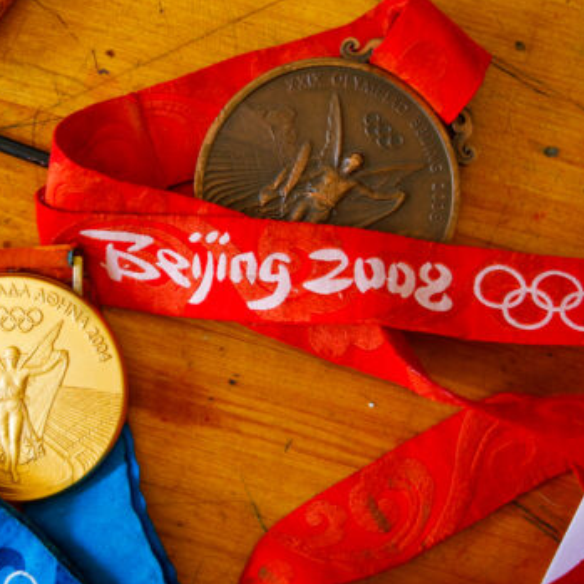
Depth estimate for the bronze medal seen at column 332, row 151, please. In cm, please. 32.5 centimeters
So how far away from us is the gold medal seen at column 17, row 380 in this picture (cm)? 32.2 centimeters
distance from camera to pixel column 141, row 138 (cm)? 32.7 centimeters
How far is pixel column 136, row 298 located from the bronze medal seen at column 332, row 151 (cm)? 6.6 centimeters
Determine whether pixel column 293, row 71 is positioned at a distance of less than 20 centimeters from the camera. Nope
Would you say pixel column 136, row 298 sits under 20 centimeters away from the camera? Nope
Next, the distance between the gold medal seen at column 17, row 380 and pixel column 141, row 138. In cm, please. 7.3 centimeters
